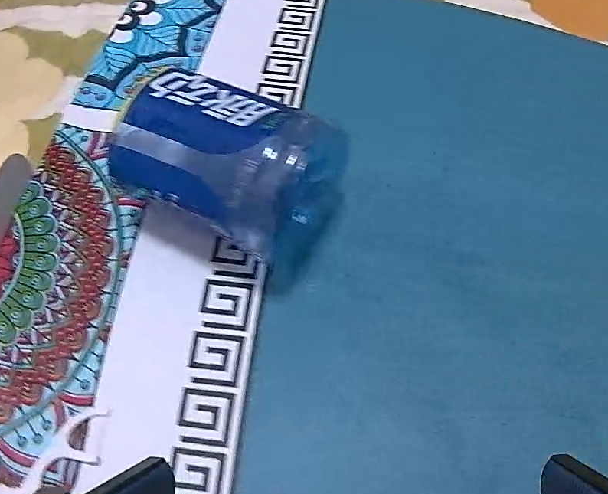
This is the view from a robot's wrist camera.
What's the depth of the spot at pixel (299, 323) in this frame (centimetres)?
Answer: ~24.4 cm
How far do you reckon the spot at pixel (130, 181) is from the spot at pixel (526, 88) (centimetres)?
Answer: ~24.0 cm
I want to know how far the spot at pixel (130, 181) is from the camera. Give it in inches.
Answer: ~9.1 in
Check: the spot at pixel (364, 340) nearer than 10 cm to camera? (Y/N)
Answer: N
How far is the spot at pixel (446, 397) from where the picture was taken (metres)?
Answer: ~0.229 m
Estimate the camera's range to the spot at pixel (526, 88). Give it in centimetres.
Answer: ~32.7 cm
